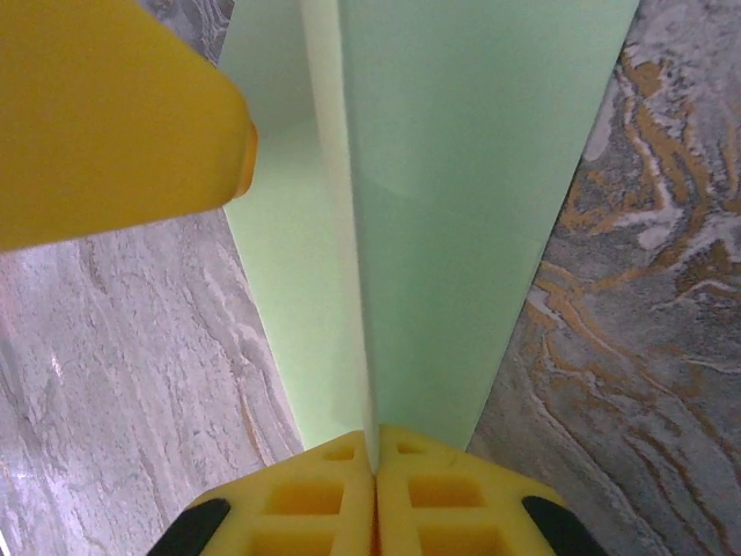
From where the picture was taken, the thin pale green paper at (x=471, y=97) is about 9 centimeters away.
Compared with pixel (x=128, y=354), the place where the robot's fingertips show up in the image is lower.
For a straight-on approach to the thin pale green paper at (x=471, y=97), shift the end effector 2 centimeters to the right and 7 centimeters up.
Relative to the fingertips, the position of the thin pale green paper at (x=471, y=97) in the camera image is higher.
